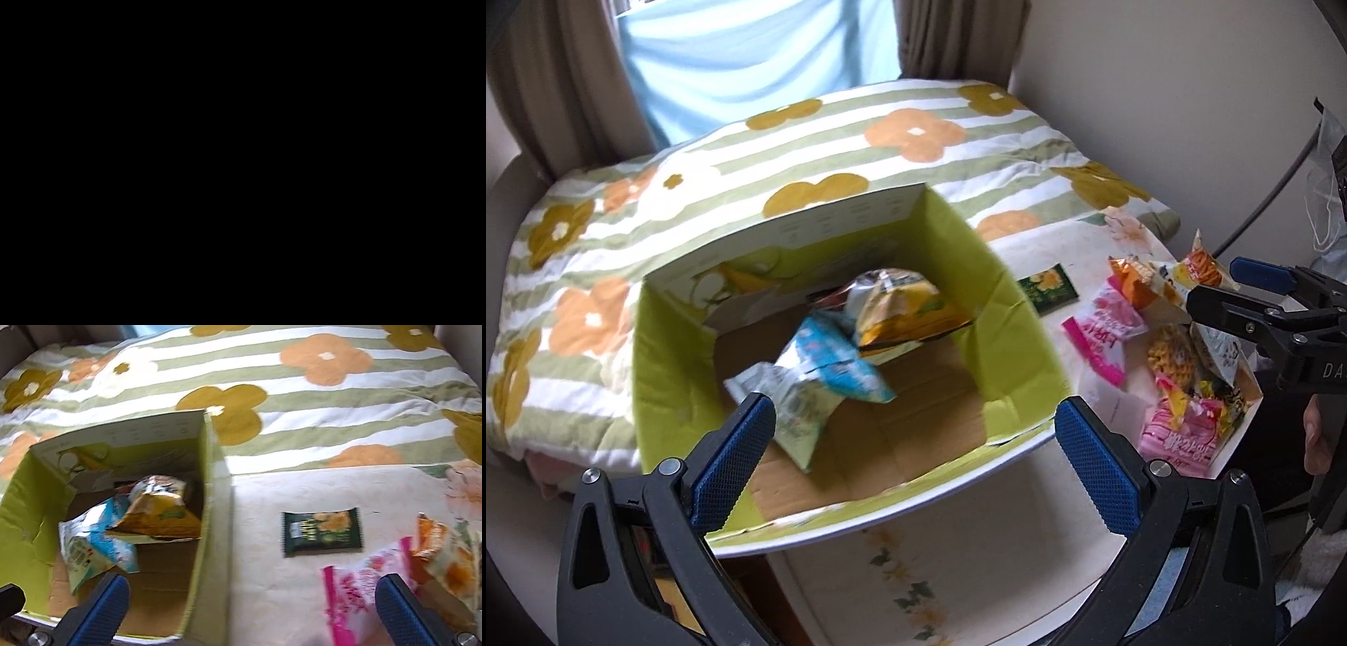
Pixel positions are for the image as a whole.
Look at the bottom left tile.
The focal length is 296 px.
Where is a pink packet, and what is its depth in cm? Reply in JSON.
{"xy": [355, 602], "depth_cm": 27.4}
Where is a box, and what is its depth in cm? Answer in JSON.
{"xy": [211, 550], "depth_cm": 25.3}
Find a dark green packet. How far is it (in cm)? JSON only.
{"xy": [321, 532], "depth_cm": 34.3}
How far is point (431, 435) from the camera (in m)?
0.564
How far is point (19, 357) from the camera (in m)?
1.034
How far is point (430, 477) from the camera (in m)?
0.366
